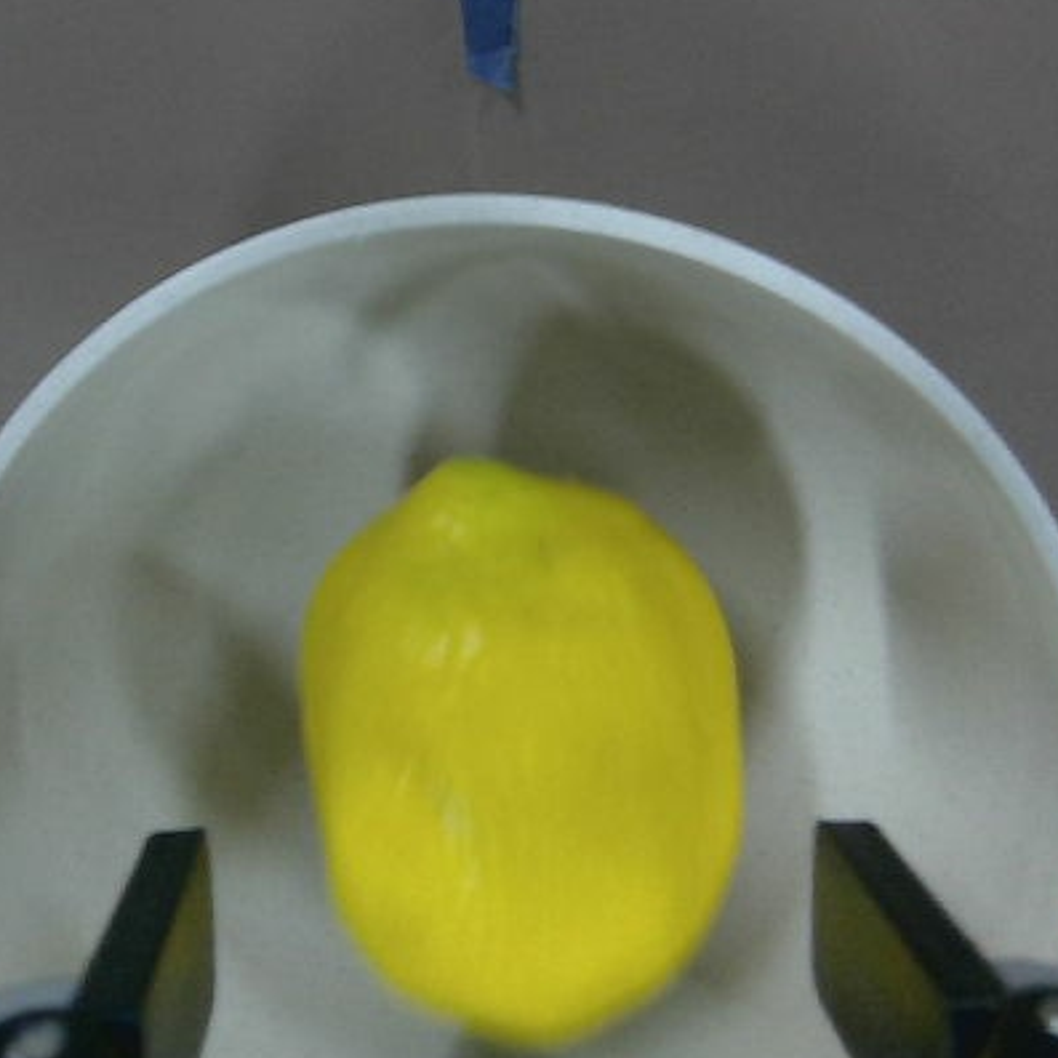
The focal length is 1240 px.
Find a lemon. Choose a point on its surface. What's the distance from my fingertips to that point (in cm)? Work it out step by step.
Where the fingertips would meet: at (507, 875), depth ≈ 16.0 cm
Lemon: at (523, 750), depth ≈ 16.6 cm
Forward = object depth - fingertip depth = 16.6 - 16.0 = 0.6 cm
Right of the fingertips ≈ 0.3 cm
Down from the fingertips ≈ -1.5 cm
Straight-line distance = √(forward² + right² + down²) = √(0.6² + 0.3² + (-1.5)²) = 1.6 cm
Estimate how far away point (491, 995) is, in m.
0.17
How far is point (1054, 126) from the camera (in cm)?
19.7
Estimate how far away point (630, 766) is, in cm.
17.0
